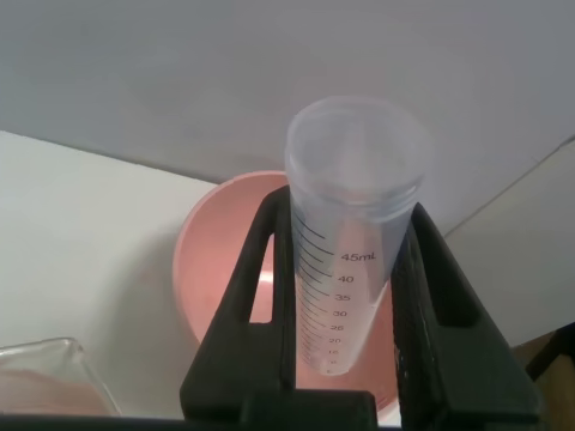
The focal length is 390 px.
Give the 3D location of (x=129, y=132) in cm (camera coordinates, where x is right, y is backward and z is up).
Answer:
(-10.9, -27.5, 5.8)

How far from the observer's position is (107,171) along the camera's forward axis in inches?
11.03

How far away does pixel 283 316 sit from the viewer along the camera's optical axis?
0.083m

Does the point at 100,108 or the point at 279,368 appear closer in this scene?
the point at 279,368

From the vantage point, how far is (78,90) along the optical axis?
249mm

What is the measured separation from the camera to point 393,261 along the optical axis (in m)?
0.109

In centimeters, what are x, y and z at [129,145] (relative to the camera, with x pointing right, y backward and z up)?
(-11.2, -28.4, 5.0)

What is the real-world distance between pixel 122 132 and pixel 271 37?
0.407 feet

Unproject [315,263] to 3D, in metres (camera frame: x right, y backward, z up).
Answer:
(0.008, -0.110, -0.014)

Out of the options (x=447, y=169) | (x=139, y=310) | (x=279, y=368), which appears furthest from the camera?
(x=447, y=169)

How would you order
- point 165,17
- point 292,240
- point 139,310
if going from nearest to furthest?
point 292,240, point 165,17, point 139,310

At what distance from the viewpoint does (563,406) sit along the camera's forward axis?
2.672 ft

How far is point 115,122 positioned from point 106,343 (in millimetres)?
143

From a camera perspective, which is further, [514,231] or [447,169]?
[514,231]

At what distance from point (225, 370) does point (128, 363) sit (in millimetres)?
175

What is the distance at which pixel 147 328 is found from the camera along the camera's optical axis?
0.232 m

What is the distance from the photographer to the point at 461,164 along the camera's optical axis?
1.030 feet

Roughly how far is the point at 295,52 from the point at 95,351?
0.204m

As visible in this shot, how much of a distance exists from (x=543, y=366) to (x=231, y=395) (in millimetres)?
1044

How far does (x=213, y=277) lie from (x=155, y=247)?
5.4 centimetres

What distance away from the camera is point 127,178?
0.283 meters

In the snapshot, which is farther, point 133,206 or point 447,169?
point 447,169

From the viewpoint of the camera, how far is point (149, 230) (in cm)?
26.8
